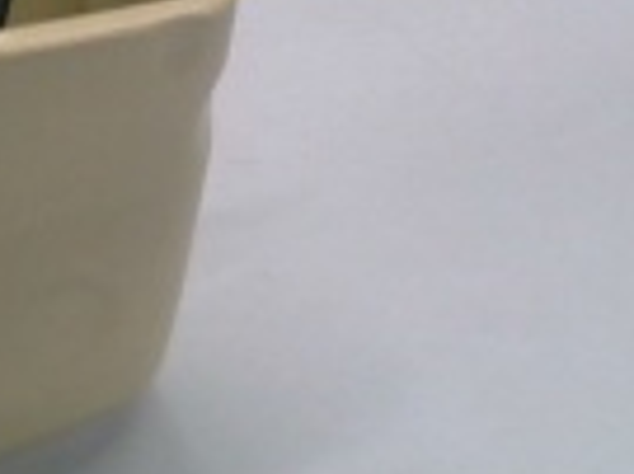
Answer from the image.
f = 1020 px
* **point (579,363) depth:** 29.1 centimetres
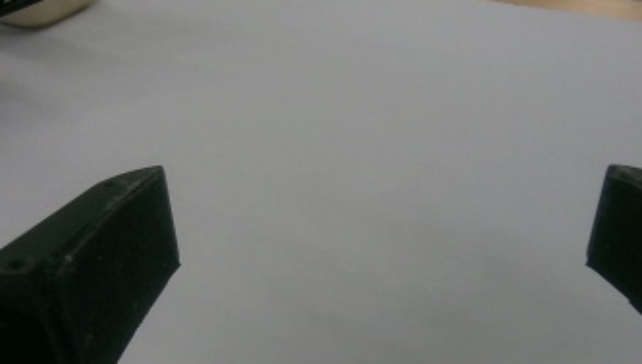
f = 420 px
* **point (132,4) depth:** 40.2 centimetres
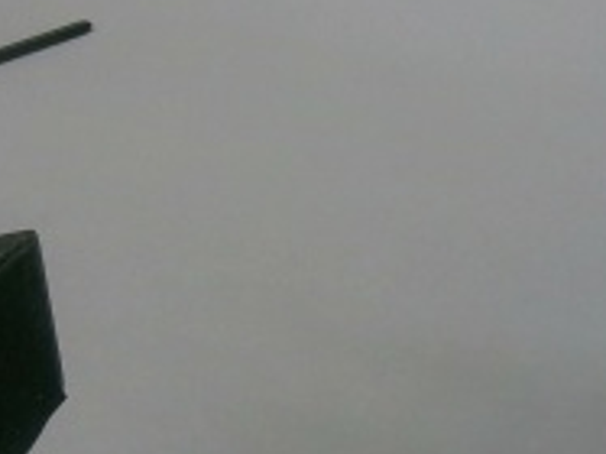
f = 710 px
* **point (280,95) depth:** 30.4 centimetres
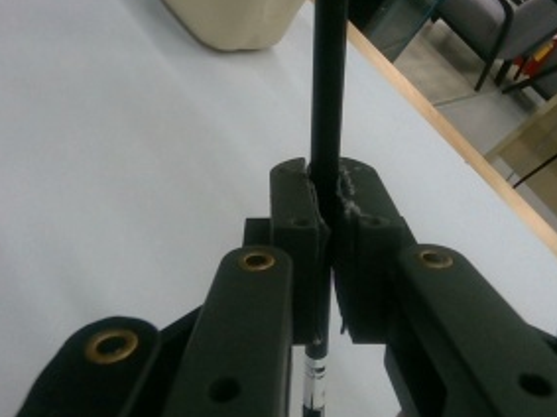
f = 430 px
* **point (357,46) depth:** 48.1 centimetres
